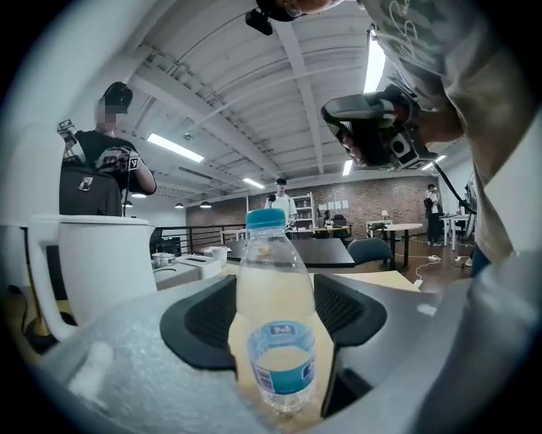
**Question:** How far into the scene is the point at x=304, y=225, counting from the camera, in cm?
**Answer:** 472.4

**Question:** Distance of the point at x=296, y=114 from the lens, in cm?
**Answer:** 202.9

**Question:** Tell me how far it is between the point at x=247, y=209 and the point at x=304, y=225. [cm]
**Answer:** 240.8

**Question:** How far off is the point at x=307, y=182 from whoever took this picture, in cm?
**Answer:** 497.1

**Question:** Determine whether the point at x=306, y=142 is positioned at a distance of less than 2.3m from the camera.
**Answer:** no

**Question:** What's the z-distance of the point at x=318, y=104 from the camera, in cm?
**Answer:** 175.0

